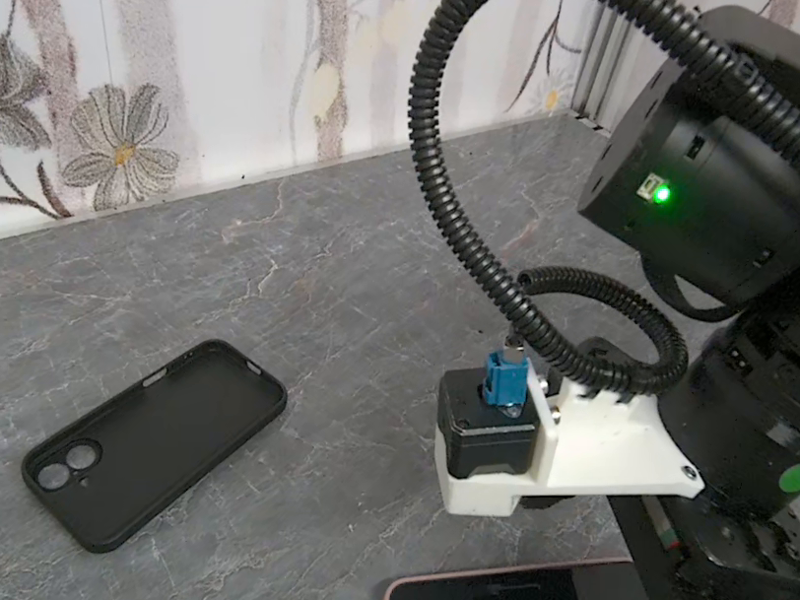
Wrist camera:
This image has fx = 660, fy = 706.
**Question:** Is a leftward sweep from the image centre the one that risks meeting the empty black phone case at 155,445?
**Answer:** yes

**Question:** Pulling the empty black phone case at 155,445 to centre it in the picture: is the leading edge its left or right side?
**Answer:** right

